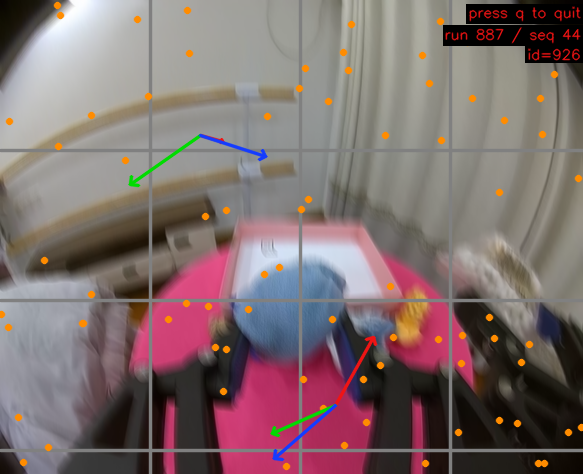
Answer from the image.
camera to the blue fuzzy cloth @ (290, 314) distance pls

89 mm

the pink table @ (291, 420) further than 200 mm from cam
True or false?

True

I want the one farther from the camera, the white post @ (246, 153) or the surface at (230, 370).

The white post @ (246, 153)

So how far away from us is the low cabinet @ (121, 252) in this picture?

1128 mm

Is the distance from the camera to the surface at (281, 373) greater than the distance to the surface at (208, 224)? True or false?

False

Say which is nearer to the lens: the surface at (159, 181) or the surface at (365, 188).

The surface at (159, 181)

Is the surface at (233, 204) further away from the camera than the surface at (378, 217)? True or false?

True

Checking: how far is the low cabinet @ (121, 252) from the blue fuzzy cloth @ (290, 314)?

1504 mm

